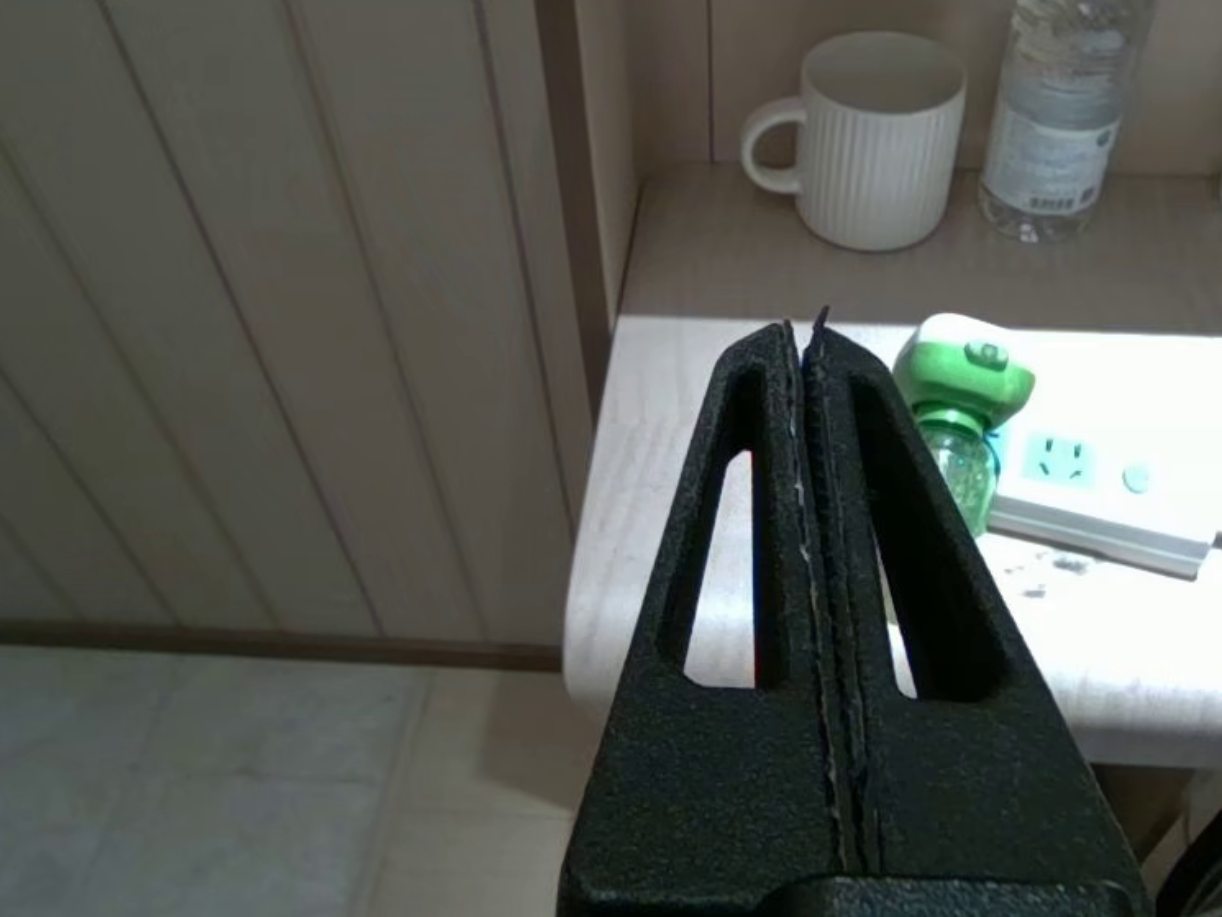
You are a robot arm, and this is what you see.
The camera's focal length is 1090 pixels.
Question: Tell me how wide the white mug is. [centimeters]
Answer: 11.4

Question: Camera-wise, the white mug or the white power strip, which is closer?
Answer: white power strip

